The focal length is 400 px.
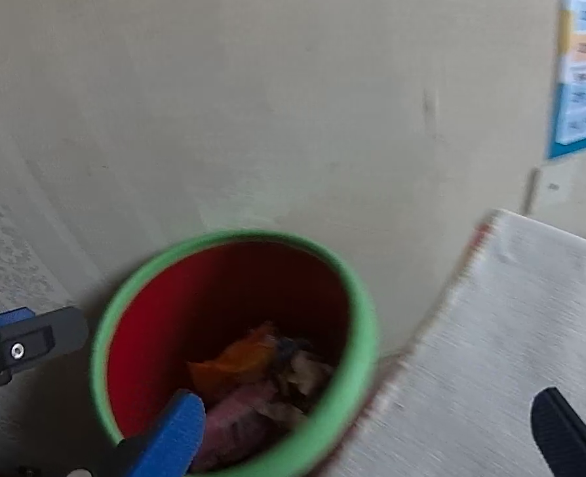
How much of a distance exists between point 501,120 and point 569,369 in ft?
1.024

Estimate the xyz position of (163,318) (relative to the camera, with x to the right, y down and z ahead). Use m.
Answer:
(-0.136, 0.078, 0.396)

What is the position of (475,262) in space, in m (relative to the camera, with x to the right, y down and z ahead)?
(0.155, 0.018, 0.319)

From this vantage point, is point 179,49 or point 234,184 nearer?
point 179,49

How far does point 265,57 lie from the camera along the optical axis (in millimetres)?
319

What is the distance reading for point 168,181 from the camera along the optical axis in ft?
1.193

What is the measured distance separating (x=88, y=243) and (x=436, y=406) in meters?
0.349

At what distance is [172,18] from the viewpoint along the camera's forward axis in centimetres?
27.6

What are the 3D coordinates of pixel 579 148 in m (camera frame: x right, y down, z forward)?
(0.420, -0.149, 0.486)

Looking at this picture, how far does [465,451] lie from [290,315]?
0.246 meters

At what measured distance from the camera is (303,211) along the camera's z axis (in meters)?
0.429

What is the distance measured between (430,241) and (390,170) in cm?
14.0

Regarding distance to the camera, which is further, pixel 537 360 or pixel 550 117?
pixel 550 117

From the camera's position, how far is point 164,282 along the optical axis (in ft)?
1.268

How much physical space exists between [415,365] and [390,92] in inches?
10.05

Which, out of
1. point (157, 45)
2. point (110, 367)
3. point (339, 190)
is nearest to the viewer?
point (157, 45)

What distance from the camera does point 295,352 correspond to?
0.415 m

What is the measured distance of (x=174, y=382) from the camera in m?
0.412

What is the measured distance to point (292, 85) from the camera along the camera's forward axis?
1.119 feet

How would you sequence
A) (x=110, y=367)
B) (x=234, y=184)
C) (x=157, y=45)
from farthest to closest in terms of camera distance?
1. (x=234, y=184)
2. (x=110, y=367)
3. (x=157, y=45)

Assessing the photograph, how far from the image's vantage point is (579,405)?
20.8 centimetres

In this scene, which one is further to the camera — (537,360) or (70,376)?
(70,376)

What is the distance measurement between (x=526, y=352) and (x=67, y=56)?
424 mm
